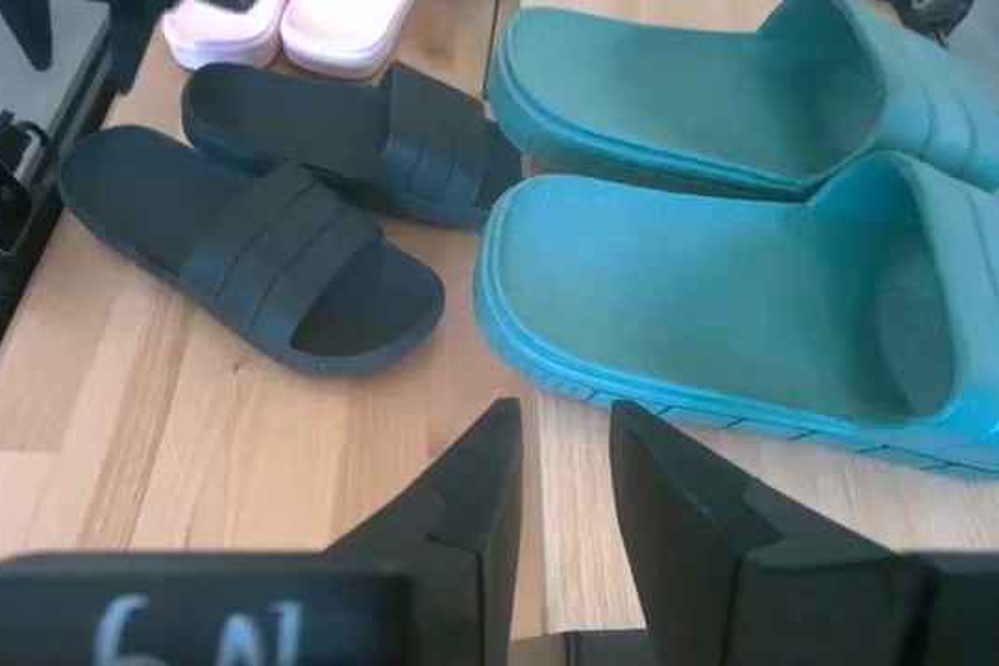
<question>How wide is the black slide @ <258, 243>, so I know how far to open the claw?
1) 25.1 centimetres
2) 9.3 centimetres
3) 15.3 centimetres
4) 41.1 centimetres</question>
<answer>2) 9.3 centimetres</answer>
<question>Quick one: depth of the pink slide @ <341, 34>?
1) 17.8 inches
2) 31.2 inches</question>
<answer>1) 17.8 inches</answer>
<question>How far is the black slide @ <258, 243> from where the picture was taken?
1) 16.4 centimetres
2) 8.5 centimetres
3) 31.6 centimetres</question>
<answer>3) 31.6 centimetres</answer>
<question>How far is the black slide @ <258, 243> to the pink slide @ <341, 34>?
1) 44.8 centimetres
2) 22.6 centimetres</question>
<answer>2) 22.6 centimetres</answer>
